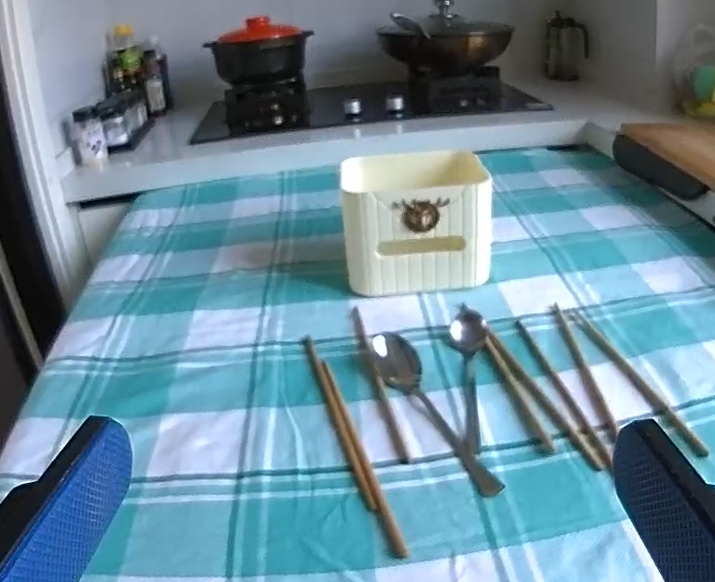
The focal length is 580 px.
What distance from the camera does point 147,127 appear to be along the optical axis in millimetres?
1243

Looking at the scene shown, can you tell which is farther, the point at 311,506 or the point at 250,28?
the point at 250,28

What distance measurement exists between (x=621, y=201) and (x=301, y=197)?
52.2 cm

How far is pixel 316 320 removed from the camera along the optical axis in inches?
24.31

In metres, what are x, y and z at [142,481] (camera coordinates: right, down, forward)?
(-0.173, 0.155, 0.426)

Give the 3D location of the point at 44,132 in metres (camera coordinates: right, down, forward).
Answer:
(-0.575, -0.282, 0.915)

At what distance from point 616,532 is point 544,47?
1.513 meters

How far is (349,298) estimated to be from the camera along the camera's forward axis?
65.6 centimetres

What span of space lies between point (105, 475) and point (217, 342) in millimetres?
502

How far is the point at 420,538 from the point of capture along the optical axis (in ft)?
1.202

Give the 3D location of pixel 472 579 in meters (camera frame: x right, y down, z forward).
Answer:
(0.072, 0.185, 0.332)

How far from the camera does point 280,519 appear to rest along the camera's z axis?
390 mm

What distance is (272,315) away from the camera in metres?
0.632

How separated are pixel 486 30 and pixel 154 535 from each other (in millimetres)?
1154

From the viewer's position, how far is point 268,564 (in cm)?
35.6

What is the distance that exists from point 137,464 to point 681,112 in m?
1.232

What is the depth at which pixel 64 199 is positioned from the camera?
99.3 cm

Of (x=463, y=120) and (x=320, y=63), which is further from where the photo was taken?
(x=320, y=63)

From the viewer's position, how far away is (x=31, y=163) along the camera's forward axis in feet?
2.932

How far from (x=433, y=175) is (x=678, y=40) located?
2.735ft

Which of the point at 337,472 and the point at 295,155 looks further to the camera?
the point at 295,155

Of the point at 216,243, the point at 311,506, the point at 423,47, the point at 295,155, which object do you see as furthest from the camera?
the point at 423,47

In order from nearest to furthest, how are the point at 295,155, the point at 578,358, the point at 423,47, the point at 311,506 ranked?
the point at 311,506, the point at 578,358, the point at 295,155, the point at 423,47
